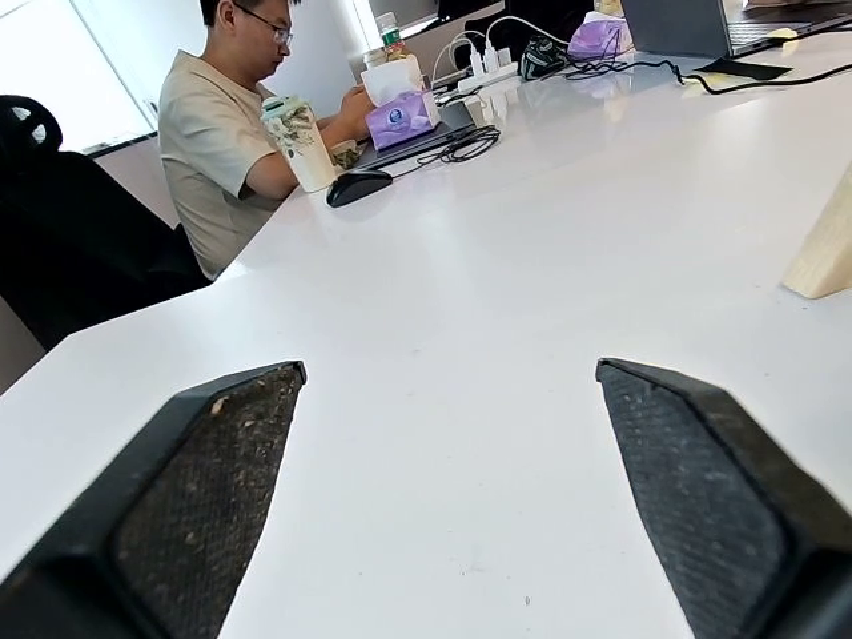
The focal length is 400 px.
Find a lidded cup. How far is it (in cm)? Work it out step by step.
Location: (296, 140)
Endpoints: (281, 152), (319, 132)
Size in the image = √((319 - 281)² + (152 - 132)²) = 43 px
Real size ≈ 7.4 cm
Depth = focal length · real size / size in the image = 400 · 7.4 / 43 = 68.8 cm
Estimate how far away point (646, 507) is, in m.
0.077
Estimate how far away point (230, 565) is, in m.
0.067
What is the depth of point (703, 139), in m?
0.374
